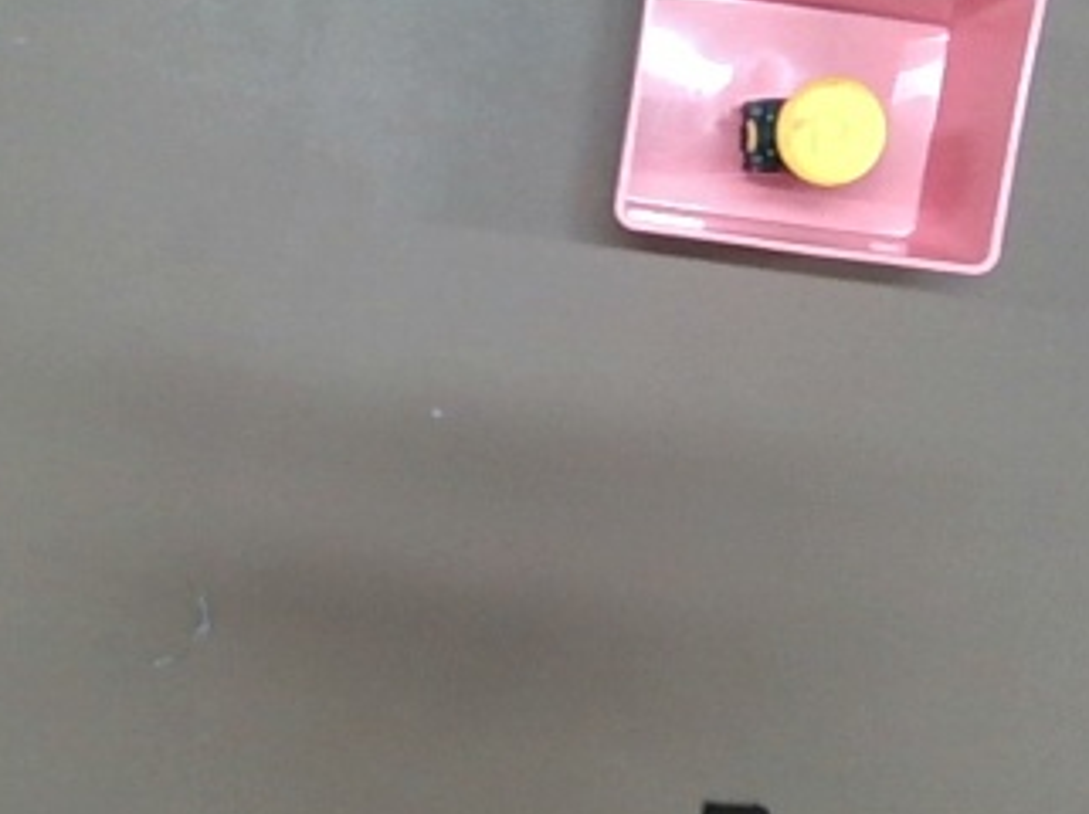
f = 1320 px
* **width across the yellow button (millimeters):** 36
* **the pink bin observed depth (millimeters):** 546
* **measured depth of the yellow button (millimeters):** 452
